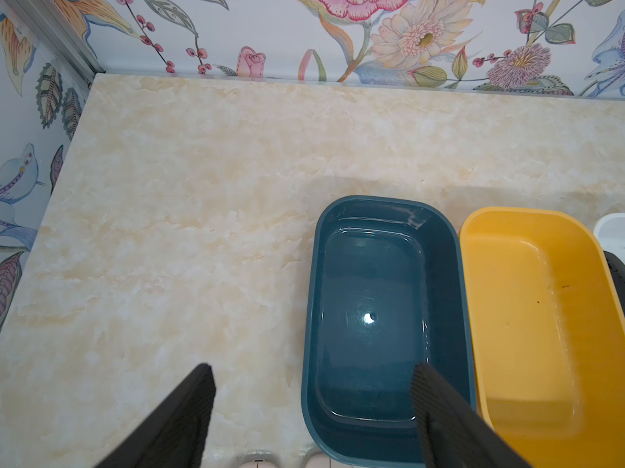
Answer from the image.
1. Camera-to-point 59,79 range? Tell me briefly.
Relative to the camera, point 59,79 sits at a depth of 423 millimetres.
2. Is the camera more than 200 millimetres away from point 432,333? Write 1 for yes and 0 for no.
1
3. Is the camera closer to point 86,78 than to point 576,340? Write 1 for yes and 0 for no.
0
4. Please tell me the depth of point 337,360 as seen from the camera. Tell me briefly.
The distance between the lens and point 337,360 is 316 millimetres.
